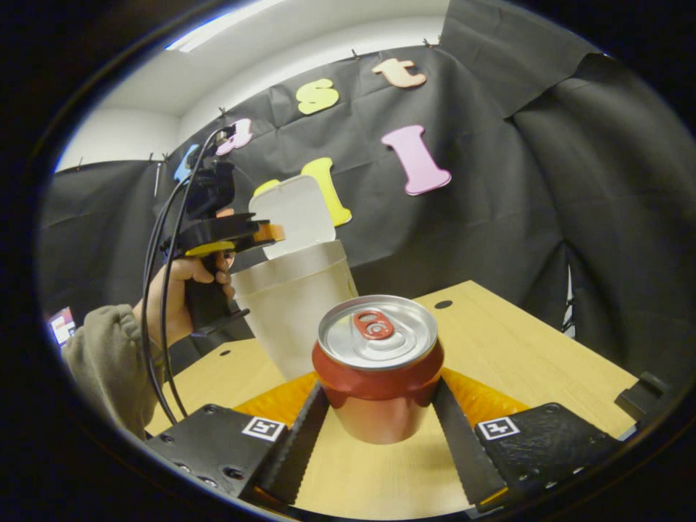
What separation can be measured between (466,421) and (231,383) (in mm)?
639

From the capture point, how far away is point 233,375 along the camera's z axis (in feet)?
1.764

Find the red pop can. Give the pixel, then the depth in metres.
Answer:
(378, 362), 0.085 metres

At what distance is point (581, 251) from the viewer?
48.9 centimetres

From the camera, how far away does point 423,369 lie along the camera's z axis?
8.9 centimetres

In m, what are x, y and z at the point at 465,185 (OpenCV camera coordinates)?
(0.379, -0.289, 0.661)

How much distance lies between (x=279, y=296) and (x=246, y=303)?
7.1cm

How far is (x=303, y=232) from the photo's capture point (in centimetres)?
52.0

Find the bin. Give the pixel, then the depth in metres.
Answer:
(296, 312), 0.353 metres

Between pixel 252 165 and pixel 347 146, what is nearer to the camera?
pixel 347 146

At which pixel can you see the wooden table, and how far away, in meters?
[518,348], 0.274 meters

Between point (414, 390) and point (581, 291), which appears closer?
point (414, 390)

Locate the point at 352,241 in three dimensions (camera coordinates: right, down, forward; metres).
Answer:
(0.015, -0.075, 0.796)

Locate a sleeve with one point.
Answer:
(101, 355)

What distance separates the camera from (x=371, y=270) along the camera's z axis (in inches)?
30.89

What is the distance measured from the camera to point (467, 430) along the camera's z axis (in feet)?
0.189

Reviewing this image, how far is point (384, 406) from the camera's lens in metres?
0.087

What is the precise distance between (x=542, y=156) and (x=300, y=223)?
814 millimetres

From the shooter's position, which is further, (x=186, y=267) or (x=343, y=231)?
(x=343, y=231)

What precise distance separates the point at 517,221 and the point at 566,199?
0.714 ft

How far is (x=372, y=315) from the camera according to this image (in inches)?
4.27
